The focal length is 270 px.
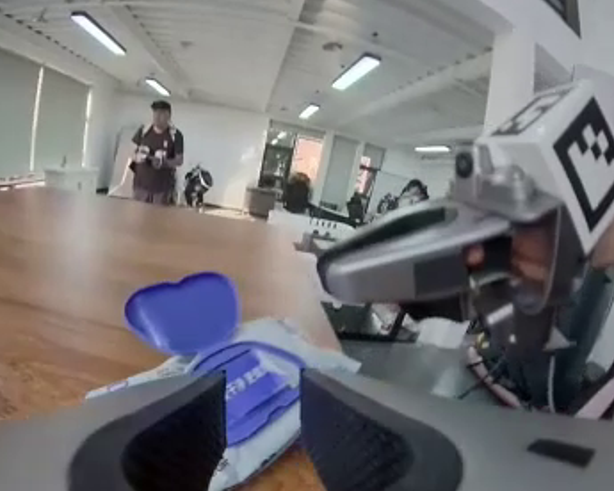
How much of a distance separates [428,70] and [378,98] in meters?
1.304

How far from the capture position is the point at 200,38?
2.718 meters

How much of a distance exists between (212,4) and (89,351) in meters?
3.213

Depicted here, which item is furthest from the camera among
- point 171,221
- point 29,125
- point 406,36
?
point 29,125

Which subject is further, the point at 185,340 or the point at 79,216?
the point at 79,216

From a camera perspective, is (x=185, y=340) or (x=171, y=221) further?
(x=171, y=221)

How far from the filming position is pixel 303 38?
261.7 centimetres

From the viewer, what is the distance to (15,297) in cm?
19.9

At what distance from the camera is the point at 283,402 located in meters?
0.185

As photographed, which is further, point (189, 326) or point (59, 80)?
point (59, 80)

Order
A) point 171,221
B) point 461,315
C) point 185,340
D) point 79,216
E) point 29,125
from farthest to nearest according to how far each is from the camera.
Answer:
point 29,125 → point 171,221 → point 79,216 → point 185,340 → point 461,315

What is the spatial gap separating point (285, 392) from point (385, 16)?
2967 millimetres

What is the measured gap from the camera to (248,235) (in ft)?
2.438

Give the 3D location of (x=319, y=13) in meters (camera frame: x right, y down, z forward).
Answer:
(0.203, -2.234, 2.117)

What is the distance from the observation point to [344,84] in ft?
10.620

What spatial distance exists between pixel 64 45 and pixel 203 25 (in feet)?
8.995

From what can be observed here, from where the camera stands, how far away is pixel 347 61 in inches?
119.07

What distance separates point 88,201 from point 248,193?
4.444m

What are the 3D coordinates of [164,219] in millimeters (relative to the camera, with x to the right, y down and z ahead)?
(-402, -73, 690)

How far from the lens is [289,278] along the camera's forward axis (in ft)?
1.675

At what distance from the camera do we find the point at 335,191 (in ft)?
17.174

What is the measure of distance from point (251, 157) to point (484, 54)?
3993 mm

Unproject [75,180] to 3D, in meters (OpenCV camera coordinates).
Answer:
(-3.605, -1.026, 3.208)
